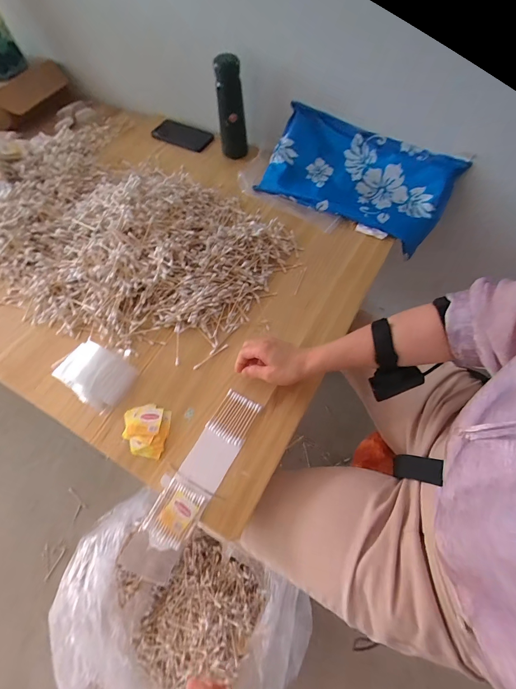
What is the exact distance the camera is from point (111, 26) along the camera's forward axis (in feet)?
2.311

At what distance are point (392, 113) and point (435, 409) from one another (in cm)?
40.5

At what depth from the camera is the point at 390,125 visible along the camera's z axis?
0.460 m

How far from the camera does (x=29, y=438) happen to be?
2.994ft

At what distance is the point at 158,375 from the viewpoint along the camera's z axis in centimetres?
52.1

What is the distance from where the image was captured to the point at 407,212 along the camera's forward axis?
0.555 m

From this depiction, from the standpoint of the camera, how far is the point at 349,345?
1.411 ft

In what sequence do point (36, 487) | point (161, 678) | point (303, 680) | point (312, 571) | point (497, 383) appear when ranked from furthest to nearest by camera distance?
point (36, 487) → point (303, 680) → point (161, 678) → point (312, 571) → point (497, 383)

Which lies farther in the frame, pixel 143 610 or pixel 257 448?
pixel 143 610

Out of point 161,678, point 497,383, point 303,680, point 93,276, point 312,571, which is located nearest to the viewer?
point 497,383

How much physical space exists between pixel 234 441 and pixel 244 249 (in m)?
0.316

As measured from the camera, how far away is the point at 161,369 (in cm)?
52.4

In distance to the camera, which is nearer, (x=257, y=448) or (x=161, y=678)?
(x=257, y=448)

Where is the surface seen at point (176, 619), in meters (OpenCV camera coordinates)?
(-0.163, 0.547, 0.655)

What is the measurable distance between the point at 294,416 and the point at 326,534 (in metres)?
0.166

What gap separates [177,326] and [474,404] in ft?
1.373

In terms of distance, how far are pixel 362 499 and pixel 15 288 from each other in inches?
26.76

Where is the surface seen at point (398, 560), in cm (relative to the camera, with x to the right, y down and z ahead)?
(16.0, 24.6, 37.6)

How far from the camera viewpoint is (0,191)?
0.630 metres

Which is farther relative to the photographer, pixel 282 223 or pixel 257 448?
pixel 282 223

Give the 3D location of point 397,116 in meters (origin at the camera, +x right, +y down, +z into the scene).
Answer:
(0.184, -0.300, 0.434)

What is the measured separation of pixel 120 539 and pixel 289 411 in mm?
524

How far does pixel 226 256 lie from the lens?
550mm
